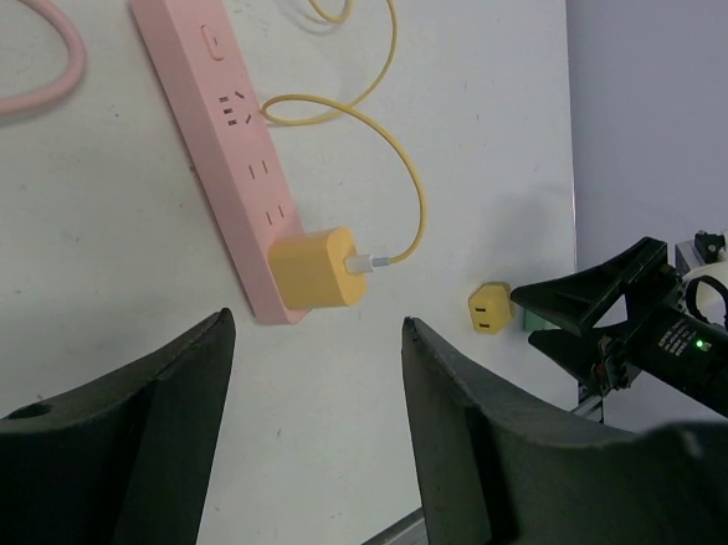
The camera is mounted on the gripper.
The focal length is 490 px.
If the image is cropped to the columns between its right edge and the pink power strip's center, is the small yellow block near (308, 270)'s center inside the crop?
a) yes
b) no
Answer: a
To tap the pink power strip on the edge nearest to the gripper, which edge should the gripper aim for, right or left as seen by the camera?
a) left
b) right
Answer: b
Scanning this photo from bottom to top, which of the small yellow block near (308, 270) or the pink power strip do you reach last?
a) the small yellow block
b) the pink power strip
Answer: b
